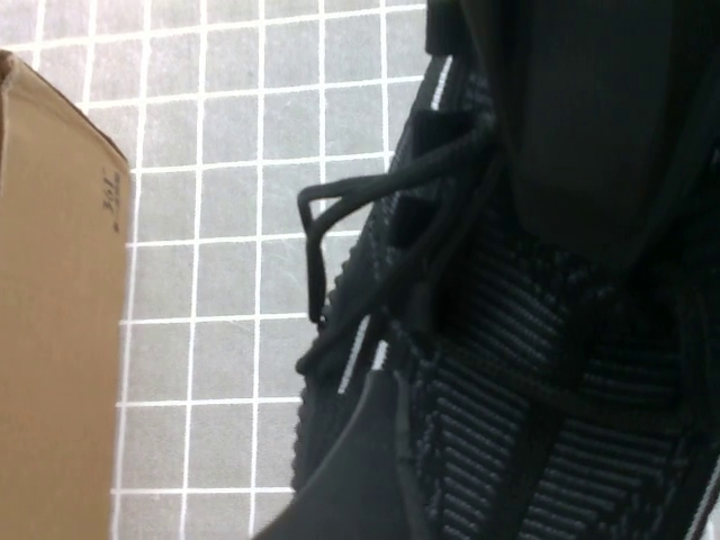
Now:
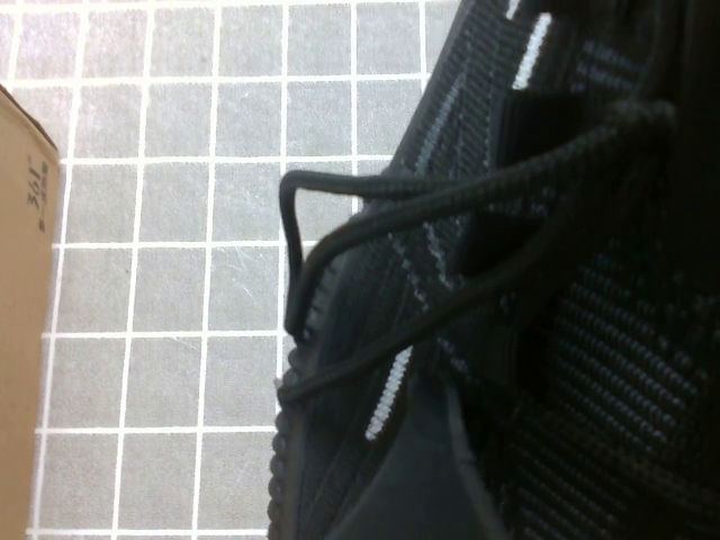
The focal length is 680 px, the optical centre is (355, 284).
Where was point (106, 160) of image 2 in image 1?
[169, 168]
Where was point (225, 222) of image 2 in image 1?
[273, 217]
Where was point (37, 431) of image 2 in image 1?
[118, 405]
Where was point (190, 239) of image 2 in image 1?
[243, 234]
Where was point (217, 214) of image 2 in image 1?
[265, 211]
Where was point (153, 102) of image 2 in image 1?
[208, 115]
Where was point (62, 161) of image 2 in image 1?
[132, 171]
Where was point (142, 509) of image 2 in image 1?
[208, 470]
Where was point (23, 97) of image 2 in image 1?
[96, 116]
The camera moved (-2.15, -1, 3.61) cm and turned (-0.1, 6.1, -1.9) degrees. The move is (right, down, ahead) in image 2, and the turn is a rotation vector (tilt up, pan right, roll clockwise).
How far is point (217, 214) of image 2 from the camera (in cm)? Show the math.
Same point in image 1: (265, 211)
Lens distortion: small
Corrected for the turn = (265, 211) rotated by (0.1, -6.1, 1.9) degrees = (193, 204)
Disparity in x = 193 - 217 = -24 px
Pixels from centre = 193 - 355 = -162 px
Depth = (focal length * move right - pixels from centre * move ahead) / disparity = (680 * (-2.15) - (-162) * 3.61) / (-24) = (-1462 - (-584.82)) / (-24) = -877.18 / (-24) = 36.5 cm
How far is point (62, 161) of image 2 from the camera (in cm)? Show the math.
Same point in image 1: (132, 171)
Lens distortion: small
Corrected for the turn = (132, 171) rotated by (0.1, -6.1, 1.9) degrees = (53, 156)
Disparity in x = 53 - 62 = -9 px, too small to triangulate
Estimated depth: about 37.4 cm
